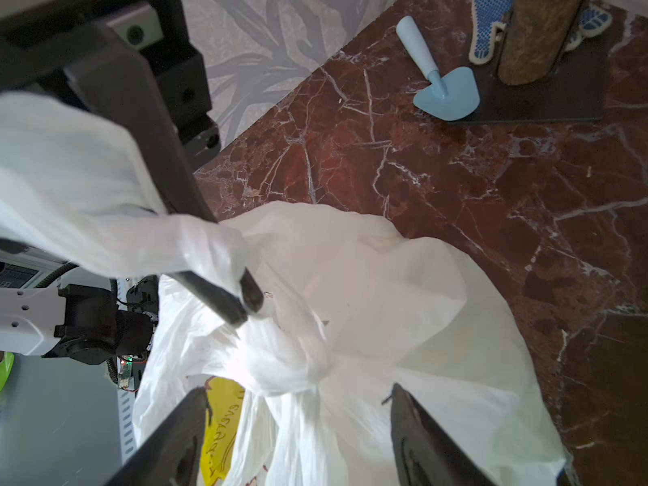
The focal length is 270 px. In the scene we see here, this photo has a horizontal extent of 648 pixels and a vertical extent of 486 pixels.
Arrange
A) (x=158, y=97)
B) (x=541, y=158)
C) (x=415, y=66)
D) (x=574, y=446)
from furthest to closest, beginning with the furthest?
(x=415, y=66) > (x=541, y=158) > (x=574, y=446) > (x=158, y=97)

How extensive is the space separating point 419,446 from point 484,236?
0.296 m

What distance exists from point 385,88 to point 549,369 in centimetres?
38.5

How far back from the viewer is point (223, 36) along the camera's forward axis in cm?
45.4

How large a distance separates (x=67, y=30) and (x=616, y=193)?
1.390 ft

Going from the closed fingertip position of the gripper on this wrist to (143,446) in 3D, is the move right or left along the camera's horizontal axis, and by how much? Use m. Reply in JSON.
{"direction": "left", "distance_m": 0.035}

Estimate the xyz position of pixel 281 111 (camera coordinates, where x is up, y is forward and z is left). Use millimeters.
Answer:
(226, 502, 82)

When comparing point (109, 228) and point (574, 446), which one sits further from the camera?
point (574, 446)

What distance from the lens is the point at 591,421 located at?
25.2 cm

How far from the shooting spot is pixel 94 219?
5.8 cm

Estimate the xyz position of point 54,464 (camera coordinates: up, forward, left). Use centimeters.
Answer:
(-35.4, 41.7, 46.1)

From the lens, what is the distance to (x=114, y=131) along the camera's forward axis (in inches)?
2.32

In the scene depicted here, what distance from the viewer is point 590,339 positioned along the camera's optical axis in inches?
10.59

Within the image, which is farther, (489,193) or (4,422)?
(4,422)

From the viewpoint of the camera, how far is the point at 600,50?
0.346 metres

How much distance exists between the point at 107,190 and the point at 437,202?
0.350 meters

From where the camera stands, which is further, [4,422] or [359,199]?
[4,422]

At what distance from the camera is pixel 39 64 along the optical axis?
6.4 centimetres

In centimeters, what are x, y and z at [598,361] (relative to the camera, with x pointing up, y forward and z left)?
(-9.6, 26.3, -23.6)

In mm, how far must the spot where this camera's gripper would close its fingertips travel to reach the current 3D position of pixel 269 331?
26

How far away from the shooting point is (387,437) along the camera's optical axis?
130 mm

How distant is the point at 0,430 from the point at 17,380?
0.287 ft

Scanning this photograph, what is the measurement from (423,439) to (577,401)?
10.94 inches

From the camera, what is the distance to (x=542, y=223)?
0.310 m

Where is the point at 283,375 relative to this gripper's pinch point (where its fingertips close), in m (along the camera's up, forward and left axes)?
(0.009, -0.003, 0.005)

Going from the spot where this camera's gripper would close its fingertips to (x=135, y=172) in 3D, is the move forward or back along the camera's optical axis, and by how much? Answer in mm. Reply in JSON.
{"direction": "back", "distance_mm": 30}

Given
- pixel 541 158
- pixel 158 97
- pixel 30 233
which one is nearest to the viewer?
pixel 30 233
